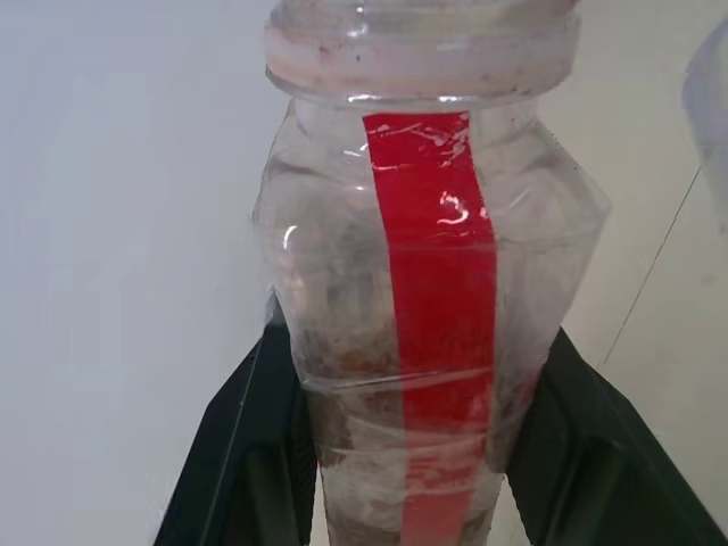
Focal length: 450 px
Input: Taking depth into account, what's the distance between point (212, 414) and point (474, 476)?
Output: roughly 4.2 cm
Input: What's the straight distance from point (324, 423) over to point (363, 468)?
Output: roughly 1.0 cm
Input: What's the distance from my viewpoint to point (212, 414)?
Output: roughly 6.2 cm
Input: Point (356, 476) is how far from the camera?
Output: roughly 7.1 cm
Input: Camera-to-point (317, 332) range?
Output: roughly 6.3 cm
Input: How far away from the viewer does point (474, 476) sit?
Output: roughly 7.1 cm
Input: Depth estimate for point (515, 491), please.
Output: roughly 7.3 cm
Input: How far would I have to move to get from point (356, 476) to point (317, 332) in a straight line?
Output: roughly 2.6 cm
